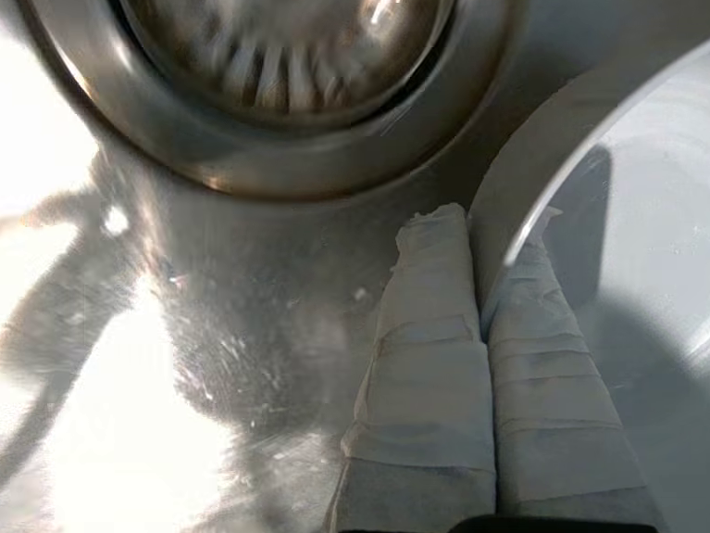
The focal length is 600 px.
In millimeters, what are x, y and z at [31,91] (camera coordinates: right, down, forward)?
(-75, -41, 146)

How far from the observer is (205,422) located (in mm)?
177

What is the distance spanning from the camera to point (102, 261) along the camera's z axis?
0.160m

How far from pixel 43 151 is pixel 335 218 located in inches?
2.88

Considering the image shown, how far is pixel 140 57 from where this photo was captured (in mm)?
150

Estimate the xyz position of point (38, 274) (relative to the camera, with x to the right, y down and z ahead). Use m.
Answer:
(-0.079, 0.002, 0.158)

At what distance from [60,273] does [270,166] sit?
0.060m

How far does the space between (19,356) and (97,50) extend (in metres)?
0.081

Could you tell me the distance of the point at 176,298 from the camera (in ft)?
0.543

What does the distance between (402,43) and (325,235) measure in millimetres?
56

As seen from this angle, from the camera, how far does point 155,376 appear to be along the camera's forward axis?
0.171 metres

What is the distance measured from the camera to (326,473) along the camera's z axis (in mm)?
191

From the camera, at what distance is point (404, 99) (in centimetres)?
16.2

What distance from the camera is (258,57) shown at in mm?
155

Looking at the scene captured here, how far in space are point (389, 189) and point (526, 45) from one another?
0.056m

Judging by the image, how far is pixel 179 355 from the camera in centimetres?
17.0

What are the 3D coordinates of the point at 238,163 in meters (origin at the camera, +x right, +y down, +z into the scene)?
(-0.030, -0.027, 0.161)

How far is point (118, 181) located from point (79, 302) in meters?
0.033
